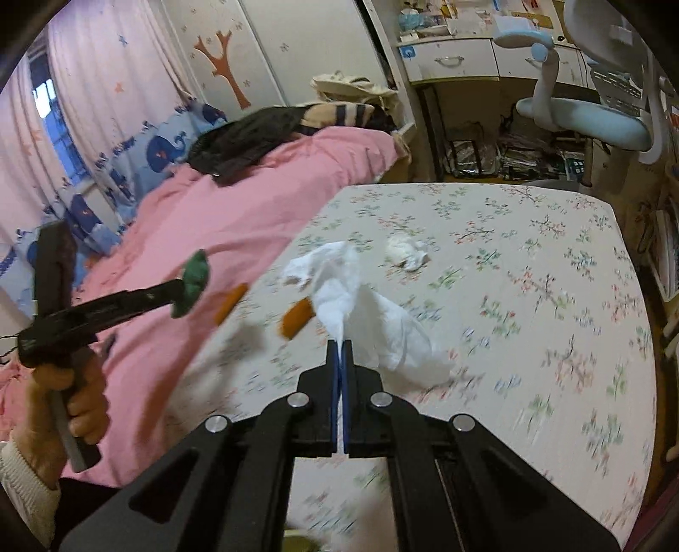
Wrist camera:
**Question:** What distance is there between the flowered bedsheet located at column 531, row 297 and the surface at column 137, row 226 in m?
**Answer:** 1.379 m

**Question:** What distance is there between the surface at column 491, row 270 and the surface at column 204, row 356 in m?
**Answer:** 0.355 m

**Question:** What distance is there between the surface at column 493, row 139 and the surface at column 447, row 76 in m?
**Answer:** 0.561 m

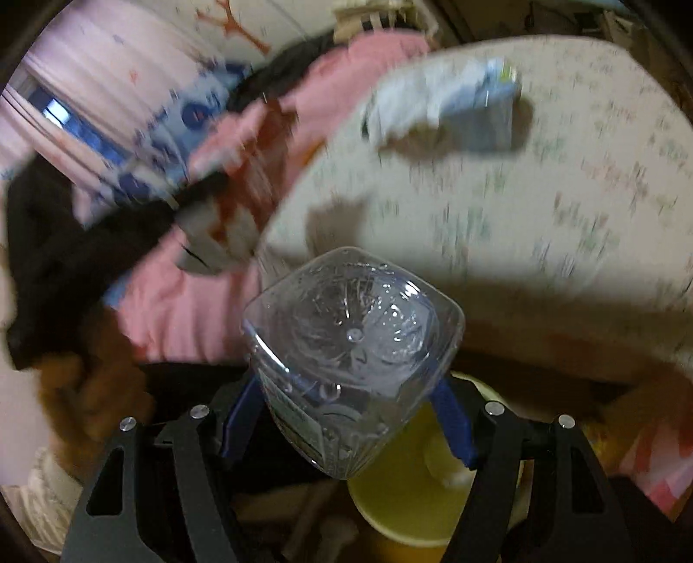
**Question:** What distance is there between the surface at column 169, row 133 and the pink quilt located at column 191, row 316 in m?
**Answer:** 1.376 m

**Question:** What distance is there between the snack bag located at column 230, row 204 and the yellow bin located at column 416, row 485 in m?
**Answer:** 0.454 m

**Question:** What distance is there between the blue carton located at column 485, row 113 and the table located at column 542, row 208 in m?
**Answer:** 0.079 m

